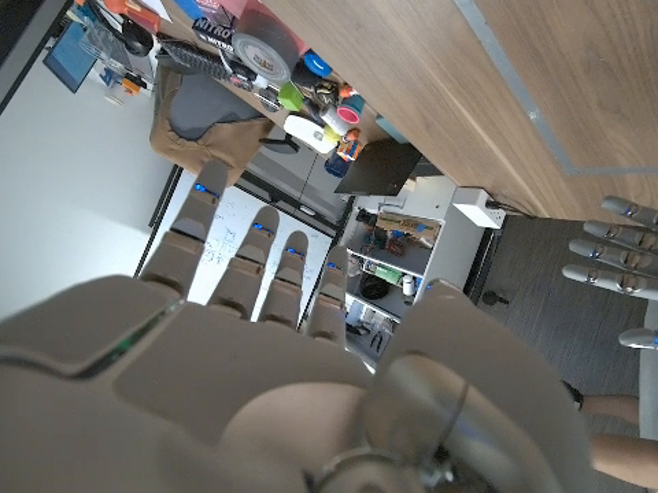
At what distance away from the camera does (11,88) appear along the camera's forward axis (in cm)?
48.6

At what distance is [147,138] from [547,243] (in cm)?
254.3

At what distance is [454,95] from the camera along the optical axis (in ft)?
1.614

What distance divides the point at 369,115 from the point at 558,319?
1.512 meters

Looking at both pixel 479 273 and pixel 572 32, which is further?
pixel 479 273

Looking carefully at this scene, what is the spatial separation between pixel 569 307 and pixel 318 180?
1.806 meters

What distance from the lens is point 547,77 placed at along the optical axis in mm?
390

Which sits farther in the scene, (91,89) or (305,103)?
(91,89)

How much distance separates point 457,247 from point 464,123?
1516 mm

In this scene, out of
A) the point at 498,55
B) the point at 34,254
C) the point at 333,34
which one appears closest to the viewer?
the point at 498,55

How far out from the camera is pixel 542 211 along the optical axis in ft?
2.377

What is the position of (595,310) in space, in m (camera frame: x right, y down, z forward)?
(1.362, 0.302, 1.527)

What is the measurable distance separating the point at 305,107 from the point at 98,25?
0.804 meters

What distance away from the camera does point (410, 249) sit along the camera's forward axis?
238.5 centimetres

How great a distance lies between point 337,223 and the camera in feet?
8.294

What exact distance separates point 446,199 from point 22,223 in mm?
2414

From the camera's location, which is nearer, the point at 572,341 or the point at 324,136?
the point at 324,136

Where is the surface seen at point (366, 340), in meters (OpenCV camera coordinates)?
(0.287, 0.661, 2.286)

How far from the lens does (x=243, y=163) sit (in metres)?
1.611

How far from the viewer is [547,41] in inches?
13.75

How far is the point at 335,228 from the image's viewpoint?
2452 millimetres

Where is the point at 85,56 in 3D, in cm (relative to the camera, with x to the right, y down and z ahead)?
(-97.7, -70.3, 124.8)

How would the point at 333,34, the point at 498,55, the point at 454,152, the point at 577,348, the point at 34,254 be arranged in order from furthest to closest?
the point at 34,254 → the point at 577,348 → the point at 454,152 → the point at 333,34 → the point at 498,55
